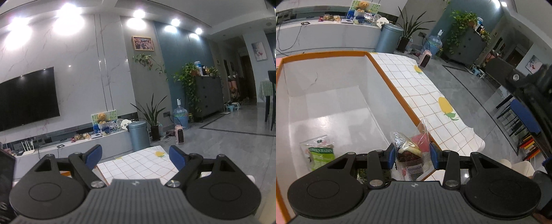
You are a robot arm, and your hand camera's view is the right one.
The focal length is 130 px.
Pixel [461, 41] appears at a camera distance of 2.12 m.
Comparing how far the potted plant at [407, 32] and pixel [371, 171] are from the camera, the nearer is pixel [371, 171].
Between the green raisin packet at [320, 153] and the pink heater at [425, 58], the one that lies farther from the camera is the pink heater.
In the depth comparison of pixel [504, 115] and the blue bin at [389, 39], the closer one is the blue bin at [389, 39].
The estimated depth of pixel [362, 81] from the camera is 0.32 m.
